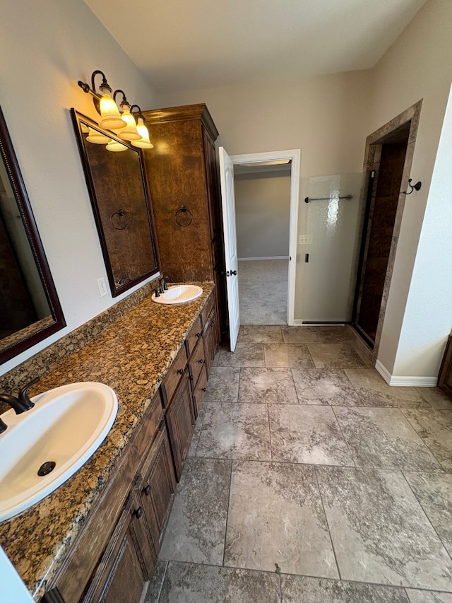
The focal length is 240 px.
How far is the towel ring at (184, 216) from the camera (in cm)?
224.2
